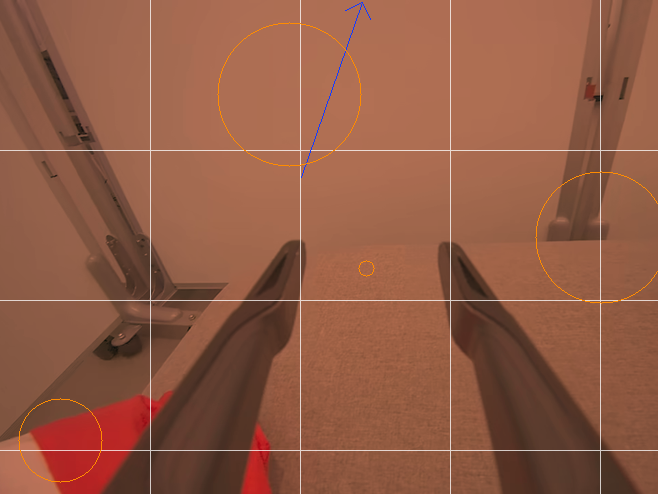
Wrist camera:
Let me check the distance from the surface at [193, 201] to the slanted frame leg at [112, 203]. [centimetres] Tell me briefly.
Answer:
Approximately 21.3 centimetres.
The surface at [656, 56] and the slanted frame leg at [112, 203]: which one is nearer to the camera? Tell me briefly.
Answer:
The surface at [656, 56], it seems.
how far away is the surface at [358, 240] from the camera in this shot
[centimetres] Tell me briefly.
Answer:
Looks like 76.5 centimetres.
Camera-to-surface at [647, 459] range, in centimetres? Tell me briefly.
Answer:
17.6 centimetres, roughly.
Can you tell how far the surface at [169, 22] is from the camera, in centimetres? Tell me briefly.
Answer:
About 59.2 centimetres from the camera.
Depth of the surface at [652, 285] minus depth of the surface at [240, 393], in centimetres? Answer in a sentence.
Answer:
It's 21.3 centimetres deeper.
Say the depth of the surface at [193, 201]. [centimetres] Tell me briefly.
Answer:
Roughly 80.1 centimetres from the viewpoint.
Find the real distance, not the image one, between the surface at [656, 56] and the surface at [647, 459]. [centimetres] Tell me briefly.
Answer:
roughly 59.8 centimetres
